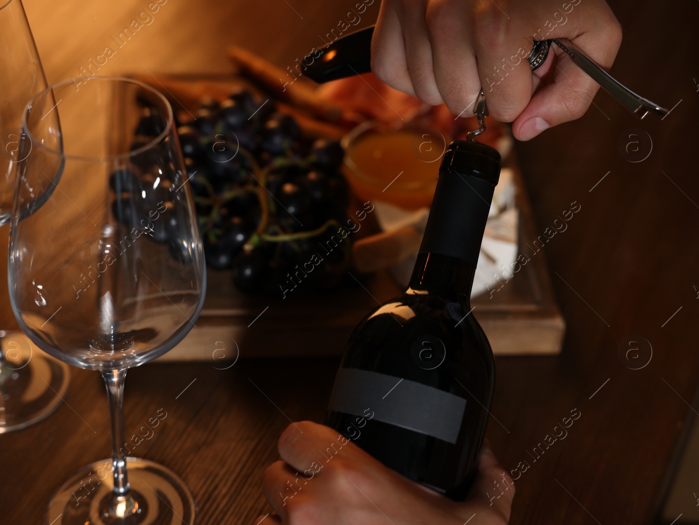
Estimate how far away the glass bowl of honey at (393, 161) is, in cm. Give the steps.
Opposite edges: (341, 144), (446, 144)
Actual span ≈ 12.7 cm
Apparent span = 446 - 341 = 105 px
Focal length ≈ 690 px
Distance = focal length · actual span / apparent span = 690 · 12.7 / 105 = 83.5 cm
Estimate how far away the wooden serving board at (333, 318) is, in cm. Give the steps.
Opposite edges: (161, 360), (542, 249)
Actual span ≈ 38.2 cm
Apparent span = √((542 - 161)² + (360 - 249)²) = 397 px
Distance = focal length · actual span / apparent span = 690 · 38.2 / 397 = 66.4 cm
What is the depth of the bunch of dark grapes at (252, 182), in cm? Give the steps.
Opposite edges: (251, 94), (251, 293)
Actual span ≈ 21.3 cm
Apparent span = 293 - 94 = 199 px
Distance = focal length · actual span / apparent span = 690 · 21.3 / 199 = 73.9 cm
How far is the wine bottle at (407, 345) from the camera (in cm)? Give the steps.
Opposite edges: (474, 140), (391, 469)
Actual span ≈ 22.0 cm
Apparent span = √((474 - 391)² + (469 - 140)²) = 339 px
Distance = focal length · actual span / apparent span = 690 · 22.0 / 339 = 44.8 cm
